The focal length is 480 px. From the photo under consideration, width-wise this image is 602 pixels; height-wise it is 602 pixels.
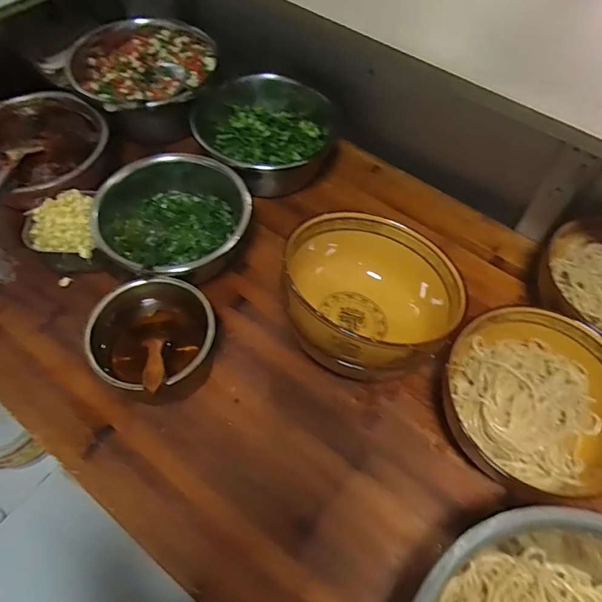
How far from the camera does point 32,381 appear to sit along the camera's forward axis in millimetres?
570

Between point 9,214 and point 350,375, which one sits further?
point 9,214

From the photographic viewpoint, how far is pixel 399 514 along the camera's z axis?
0.498m

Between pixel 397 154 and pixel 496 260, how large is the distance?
23.3cm

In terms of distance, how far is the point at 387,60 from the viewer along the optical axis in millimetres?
712

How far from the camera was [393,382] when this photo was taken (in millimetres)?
572

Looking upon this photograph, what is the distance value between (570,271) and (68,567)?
130.6 cm

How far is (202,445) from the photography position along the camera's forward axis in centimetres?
51.7

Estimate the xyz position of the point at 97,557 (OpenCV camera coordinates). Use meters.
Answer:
(-0.523, 0.658, 1.231)

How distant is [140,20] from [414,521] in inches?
31.85

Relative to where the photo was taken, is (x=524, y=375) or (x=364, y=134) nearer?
(x=524, y=375)

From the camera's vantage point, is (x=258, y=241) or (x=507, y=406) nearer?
(x=507, y=406)

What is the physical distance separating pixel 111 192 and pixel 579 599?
657 mm

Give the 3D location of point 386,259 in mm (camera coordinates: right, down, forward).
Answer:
(104, -51, 584)

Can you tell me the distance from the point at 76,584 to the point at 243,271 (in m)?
1.037

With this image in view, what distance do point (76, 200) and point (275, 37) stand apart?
0.374 meters

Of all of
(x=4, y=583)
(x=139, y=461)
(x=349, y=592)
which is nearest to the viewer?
(x=349, y=592)

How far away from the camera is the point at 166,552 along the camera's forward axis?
0.472 m

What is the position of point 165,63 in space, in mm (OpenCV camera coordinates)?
(-222, -390, 786)

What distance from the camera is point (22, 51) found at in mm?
1009

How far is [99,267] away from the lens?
626 mm

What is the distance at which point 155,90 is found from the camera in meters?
0.756

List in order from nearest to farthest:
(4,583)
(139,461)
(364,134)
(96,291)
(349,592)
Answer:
(349,592)
(139,461)
(96,291)
(364,134)
(4,583)
